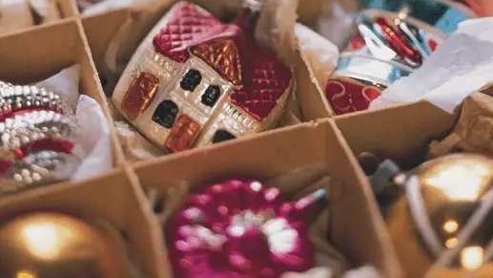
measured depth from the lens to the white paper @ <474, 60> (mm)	450
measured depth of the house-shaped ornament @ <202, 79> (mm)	439
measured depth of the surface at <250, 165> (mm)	429
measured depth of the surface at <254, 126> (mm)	439
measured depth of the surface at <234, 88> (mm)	440
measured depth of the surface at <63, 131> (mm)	422
